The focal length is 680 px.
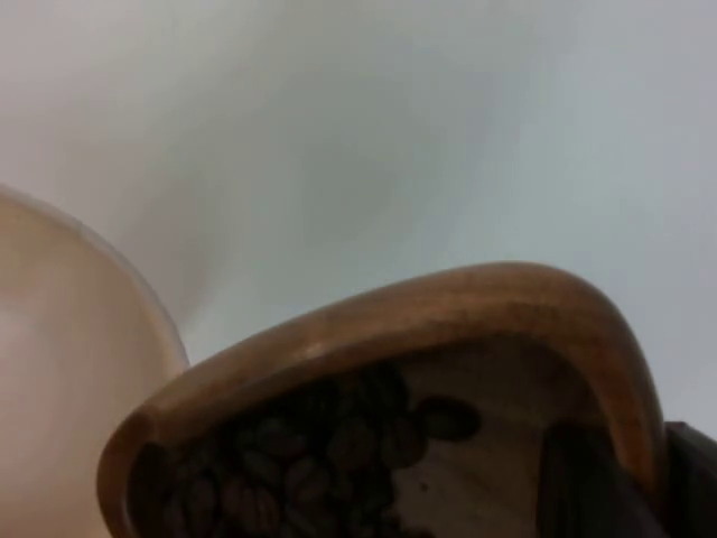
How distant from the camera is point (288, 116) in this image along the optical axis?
35.0 centimetres

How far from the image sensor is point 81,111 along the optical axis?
326mm

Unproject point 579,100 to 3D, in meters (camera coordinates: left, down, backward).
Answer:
(-0.126, -0.107, -0.392)

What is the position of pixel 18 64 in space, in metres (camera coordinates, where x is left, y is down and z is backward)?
(0.157, -0.104, -0.319)

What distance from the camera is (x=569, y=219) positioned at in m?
0.390

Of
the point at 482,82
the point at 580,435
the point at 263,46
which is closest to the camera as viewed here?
the point at 580,435

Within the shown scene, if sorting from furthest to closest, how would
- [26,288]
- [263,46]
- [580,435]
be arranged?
[263,46], [26,288], [580,435]

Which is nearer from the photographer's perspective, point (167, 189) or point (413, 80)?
point (167, 189)

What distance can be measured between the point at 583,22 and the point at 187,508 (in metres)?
0.367

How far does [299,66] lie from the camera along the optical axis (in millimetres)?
352

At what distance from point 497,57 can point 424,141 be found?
6.5 cm

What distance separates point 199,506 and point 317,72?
0.910 ft

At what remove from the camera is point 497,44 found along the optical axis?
37.9 centimetres

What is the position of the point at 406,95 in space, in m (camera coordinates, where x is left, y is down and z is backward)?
(-0.026, -0.103, -0.366)

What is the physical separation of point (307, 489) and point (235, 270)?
9.22 inches

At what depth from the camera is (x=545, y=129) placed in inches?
15.21

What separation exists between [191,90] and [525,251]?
7.78 inches

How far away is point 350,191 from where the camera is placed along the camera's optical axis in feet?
1.175

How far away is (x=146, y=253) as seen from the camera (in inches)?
13.08

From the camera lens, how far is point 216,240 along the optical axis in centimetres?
34.1

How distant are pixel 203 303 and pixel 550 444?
0.252 metres

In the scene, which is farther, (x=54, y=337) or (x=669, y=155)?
(x=669, y=155)

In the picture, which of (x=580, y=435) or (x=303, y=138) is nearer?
(x=580, y=435)
